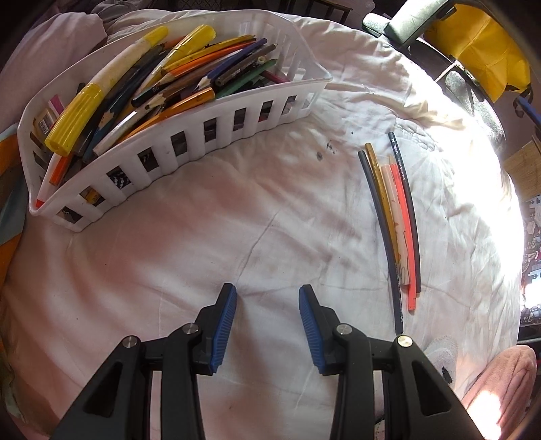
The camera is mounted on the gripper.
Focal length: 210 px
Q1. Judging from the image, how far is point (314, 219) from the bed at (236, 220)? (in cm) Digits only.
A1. 6

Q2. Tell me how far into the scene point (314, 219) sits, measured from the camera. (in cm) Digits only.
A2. 16

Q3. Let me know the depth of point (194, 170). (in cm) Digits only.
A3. 15

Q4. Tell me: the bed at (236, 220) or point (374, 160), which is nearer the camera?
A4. bed at (236, 220)

